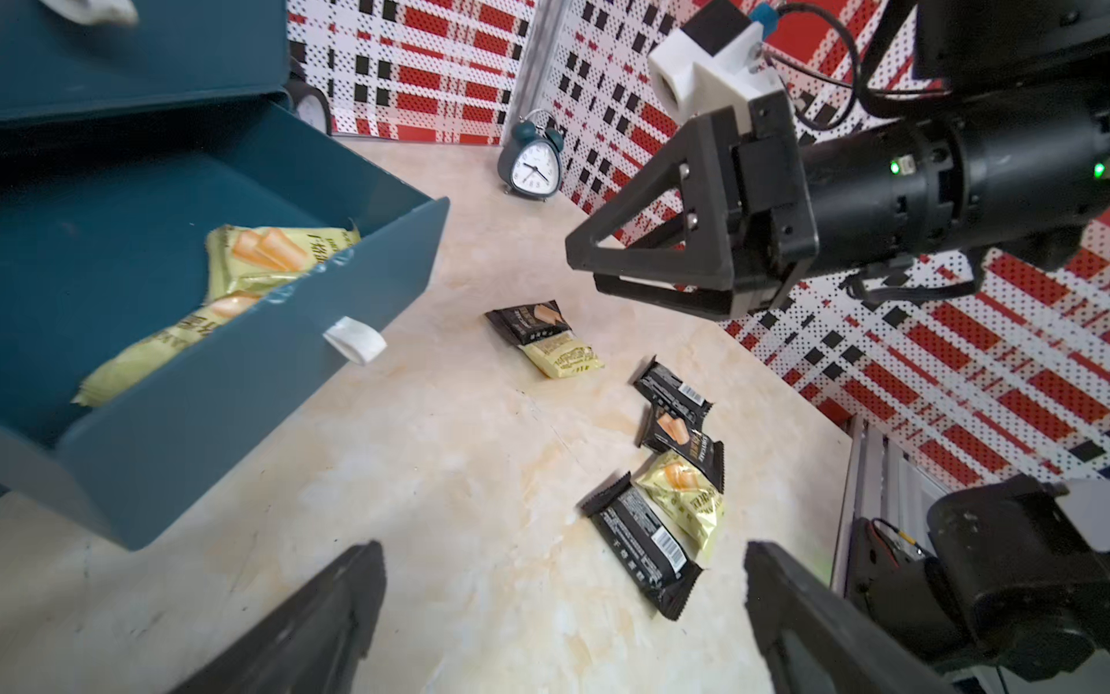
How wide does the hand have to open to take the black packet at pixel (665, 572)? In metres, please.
0.042
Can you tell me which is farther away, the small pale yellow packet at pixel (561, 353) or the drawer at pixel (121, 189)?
small pale yellow packet
